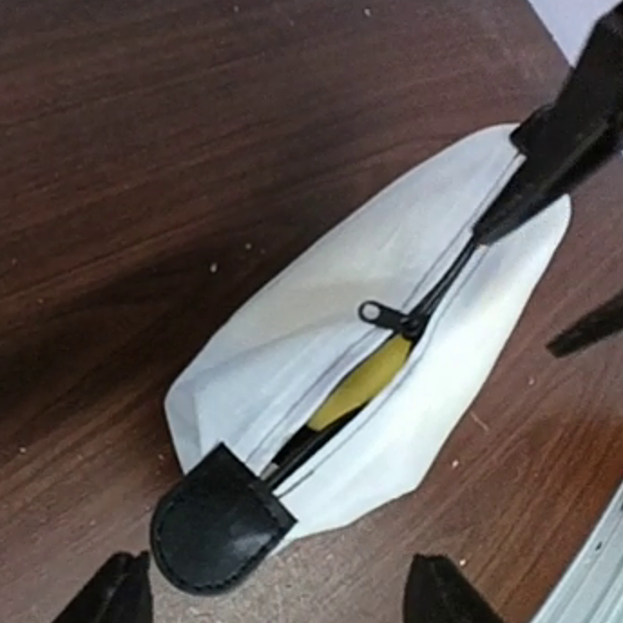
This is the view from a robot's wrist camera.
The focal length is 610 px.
Input: How far is the white pouch beyond where the jaws currently end, along the gripper axis?
A. 57 mm B. 96 mm
Output: B
Input: How much left-right adjustment before the fingers are lined up with the white pouch? (in millimetres)
Output: right 5 mm
